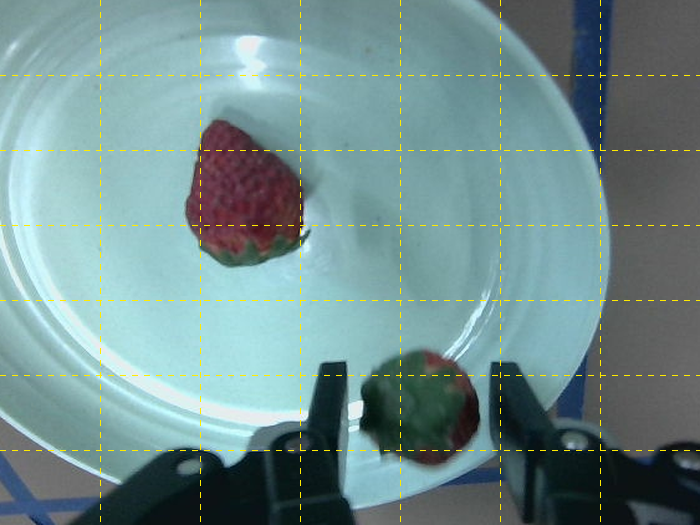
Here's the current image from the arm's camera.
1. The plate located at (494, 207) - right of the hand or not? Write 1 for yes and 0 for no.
1
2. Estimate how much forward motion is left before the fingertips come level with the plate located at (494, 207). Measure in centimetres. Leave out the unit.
2.1
